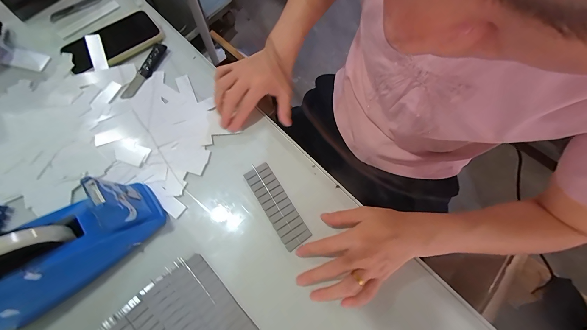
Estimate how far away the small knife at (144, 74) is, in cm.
42.1
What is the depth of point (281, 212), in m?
0.352
